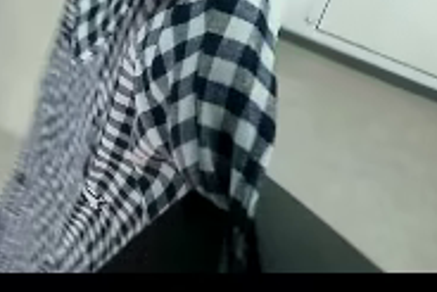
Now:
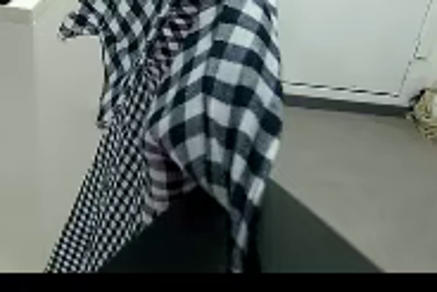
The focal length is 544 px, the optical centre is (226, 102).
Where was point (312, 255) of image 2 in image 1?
on the gripper
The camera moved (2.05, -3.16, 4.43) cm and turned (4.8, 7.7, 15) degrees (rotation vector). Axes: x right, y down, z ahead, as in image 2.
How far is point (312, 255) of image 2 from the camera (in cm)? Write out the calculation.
Same point in image 1: it moves with the camera, so can't triangulate
Depth ~ 11.0 cm
